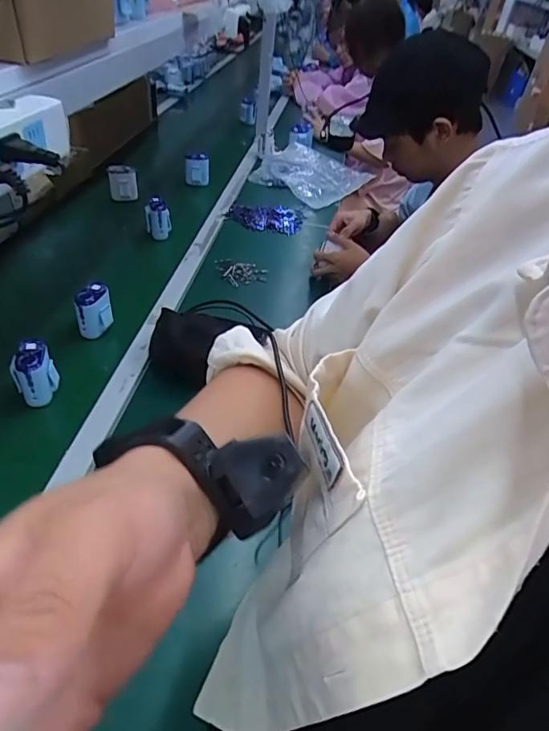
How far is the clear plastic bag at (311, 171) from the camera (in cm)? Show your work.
Endpoints: (249, 179), (373, 175)
Real size ≈ 38.2 cm
Apparent size = √((373 - 249)² + (179 - 175)²) = 124 px
Focal length ≈ 480 px
Distance from the camera = focal length · real size / apparent size = 480 · 38.2 / 124 = 147.9 cm
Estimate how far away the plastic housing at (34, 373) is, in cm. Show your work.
Endpoints: (20, 342), (47, 405)
Real size ≈ 10.3 cm
Apparent size = √((47 - 20)² + (405 - 342)²) = 69 px
Distance from the camera = focal length · real size / apparent size = 480 · 10.3 / 69 = 71.7 cm
